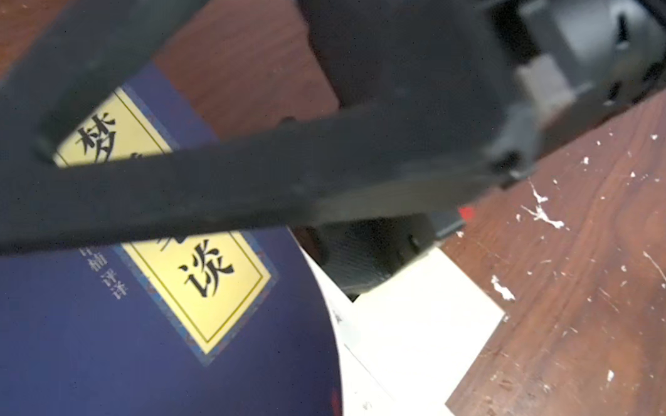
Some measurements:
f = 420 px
Question: Please compute the straight-line distance between the dark blue softcover book at x=60, y=413 and pixel x=49, y=99. [cm] Roughly is fine. Digits only.
Answer: 10

Question: whether pixel x=512, y=366 is farther from the viewer than the dark blue softcover book at x=60, y=413
(Y/N)
Answer: Y

Question: Which of pixel x=49, y=99 and pixel x=576, y=262 is the camera farther from?
Answer: pixel x=576, y=262

Question: What's the z-distance of pixel x=552, y=394 from the camera? [cm] Roughly is fine. Digits only.
Answer: 18

Question: How far away from the viewer does pixel x=92, y=331 sit? [cm] Roughly is fine. Digits only.
Answer: 14

Question: how far is pixel x=576, y=262 from pixel x=552, y=394 in real life
[cm] Roughly is fine. Digits only.
Answer: 7

Question: Looking at this photo, would you say pixel x=588, y=248 is nearer to the camera than pixel x=621, y=160? (Y/N)
Answer: Y

